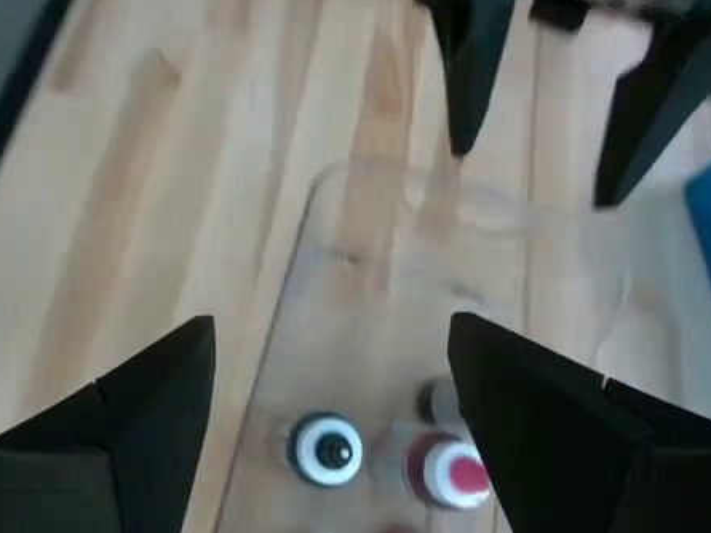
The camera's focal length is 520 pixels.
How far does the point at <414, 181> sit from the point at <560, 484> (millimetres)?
Best guess: 329 mm.

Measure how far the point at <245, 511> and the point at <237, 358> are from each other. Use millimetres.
Around 89 mm, point to point.

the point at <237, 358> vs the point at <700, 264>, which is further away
The point at <700, 264> is further.

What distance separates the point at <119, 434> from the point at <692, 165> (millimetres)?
roughly 512 mm

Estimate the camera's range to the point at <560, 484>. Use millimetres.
The camera is 75 mm from the point at <560, 484>.

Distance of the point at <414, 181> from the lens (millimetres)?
That's 390 mm.

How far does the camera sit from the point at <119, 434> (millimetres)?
Approximately 59 mm.

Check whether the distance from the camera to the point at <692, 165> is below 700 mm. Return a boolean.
true

